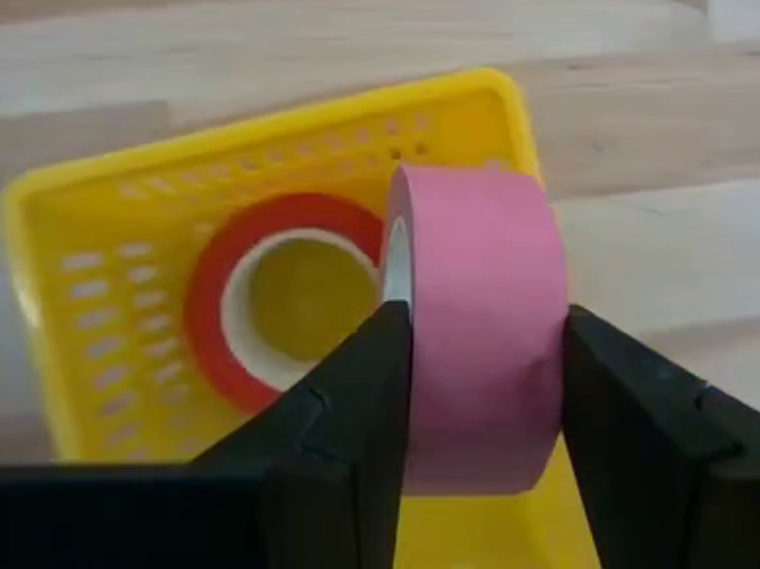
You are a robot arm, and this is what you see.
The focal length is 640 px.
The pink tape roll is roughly 2 cm across.
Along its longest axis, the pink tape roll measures 5 cm.
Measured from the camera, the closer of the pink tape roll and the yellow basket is the pink tape roll.
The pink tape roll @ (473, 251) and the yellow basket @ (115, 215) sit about 10 cm from each other.
